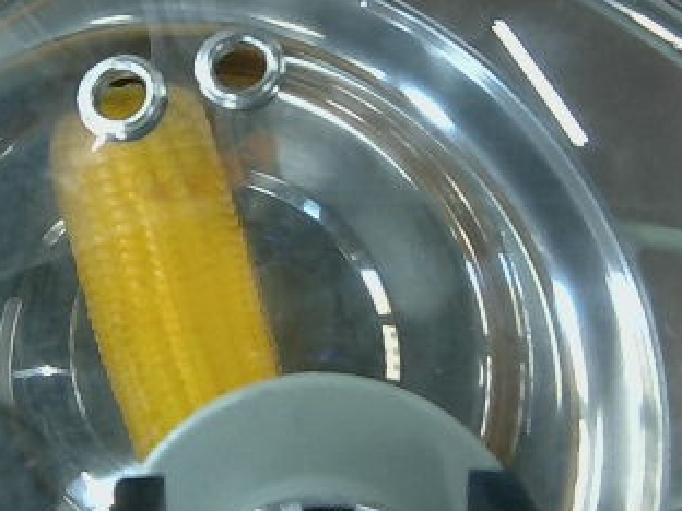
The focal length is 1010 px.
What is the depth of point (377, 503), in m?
0.150
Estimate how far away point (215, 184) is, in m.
0.256
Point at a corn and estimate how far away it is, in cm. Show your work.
Pixel: (162, 263)
Edge pixels: (84, 292), (246, 247)
Size in the image = sqrt((246 - 84)^2 + (292 - 247)^2) = 168 px
Real size ≈ 4.5 cm
Depth = focal length * real size / size in the image = 1010 * 4.5 / 168 = 27.1 cm
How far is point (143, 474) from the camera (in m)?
0.155
